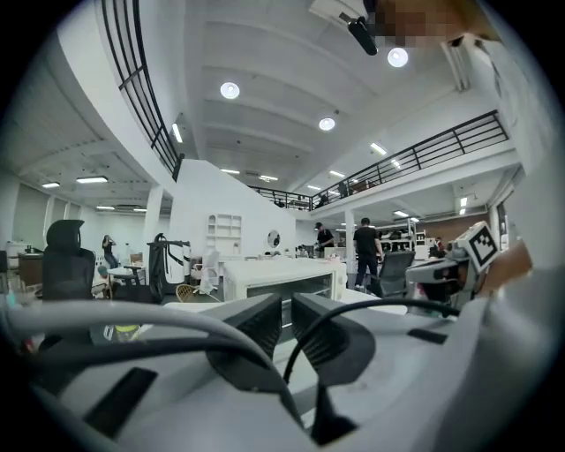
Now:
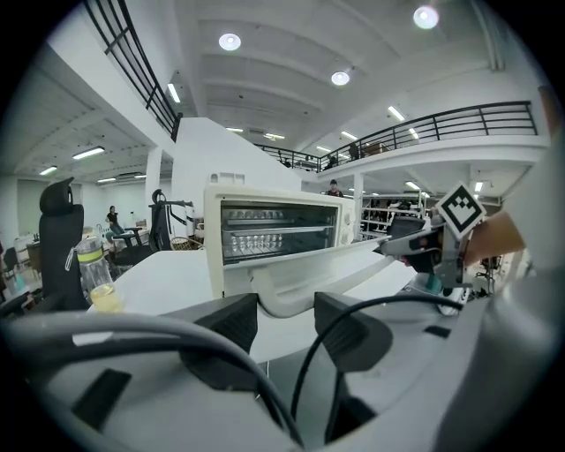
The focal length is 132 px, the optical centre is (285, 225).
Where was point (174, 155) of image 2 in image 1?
[174, 194]
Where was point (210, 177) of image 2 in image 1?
[208, 218]
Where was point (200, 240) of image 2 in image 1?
[197, 282]
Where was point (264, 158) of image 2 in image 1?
[259, 200]
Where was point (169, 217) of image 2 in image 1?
[167, 256]
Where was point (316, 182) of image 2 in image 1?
[309, 220]
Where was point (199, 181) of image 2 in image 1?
[198, 221]
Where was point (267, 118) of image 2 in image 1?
[261, 161]
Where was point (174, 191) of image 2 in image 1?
[172, 228]
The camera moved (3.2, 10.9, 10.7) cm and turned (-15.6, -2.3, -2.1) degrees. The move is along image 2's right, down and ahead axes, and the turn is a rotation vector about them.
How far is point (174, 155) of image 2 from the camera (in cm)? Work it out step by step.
Same point in image 1: (174, 194)
Lens distortion: too large to triangulate
Depth ≈ 281.6 cm
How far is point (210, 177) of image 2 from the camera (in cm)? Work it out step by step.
Same point in image 1: (208, 218)
Lens distortion: too large to triangulate
Depth ≈ 325.9 cm
